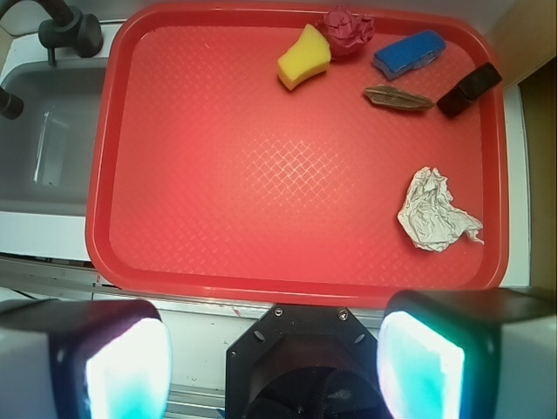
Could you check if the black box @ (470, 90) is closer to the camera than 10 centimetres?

no

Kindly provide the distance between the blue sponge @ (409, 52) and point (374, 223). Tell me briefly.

Best guess: 17.5 centimetres.

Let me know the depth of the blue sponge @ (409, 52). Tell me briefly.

27.5 centimetres, roughly.

